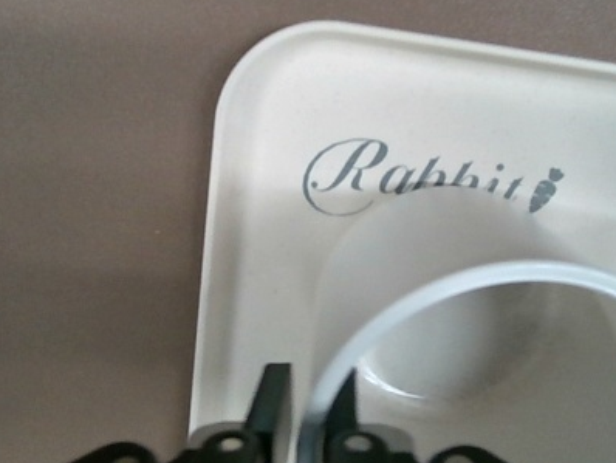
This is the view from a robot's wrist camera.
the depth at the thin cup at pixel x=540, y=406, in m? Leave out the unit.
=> 0.195
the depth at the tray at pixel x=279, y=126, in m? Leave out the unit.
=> 0.190
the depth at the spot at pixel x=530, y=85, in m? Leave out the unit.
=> 0.184
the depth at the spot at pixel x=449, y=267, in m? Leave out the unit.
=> 0.131
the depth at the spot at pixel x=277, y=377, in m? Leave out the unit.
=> 0.157
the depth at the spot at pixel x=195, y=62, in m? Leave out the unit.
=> 0.189
